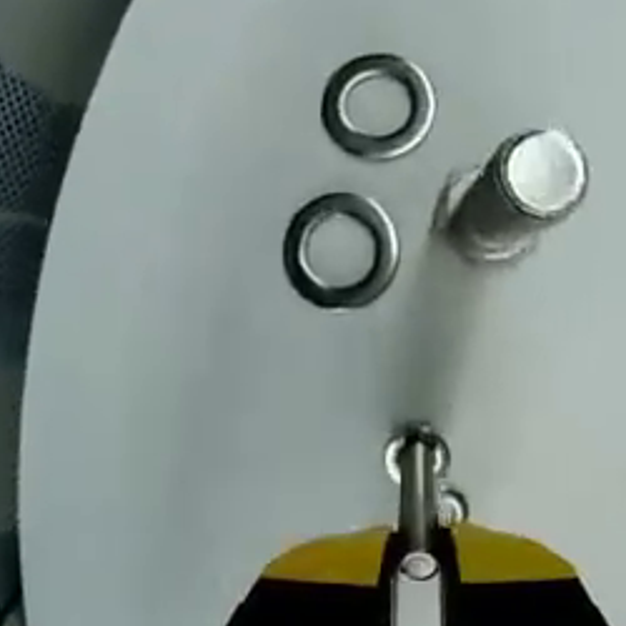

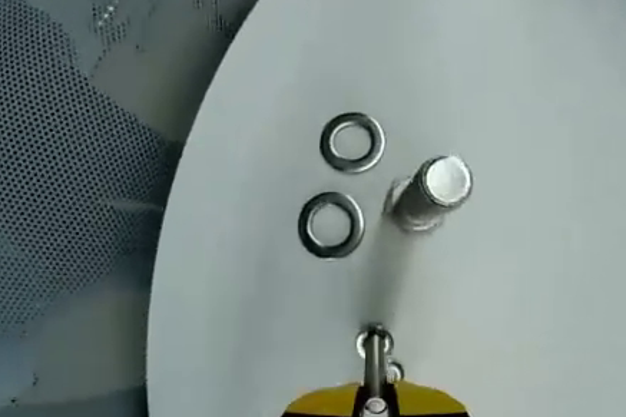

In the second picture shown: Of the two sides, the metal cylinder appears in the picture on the right.
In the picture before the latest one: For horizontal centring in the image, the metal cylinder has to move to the left.
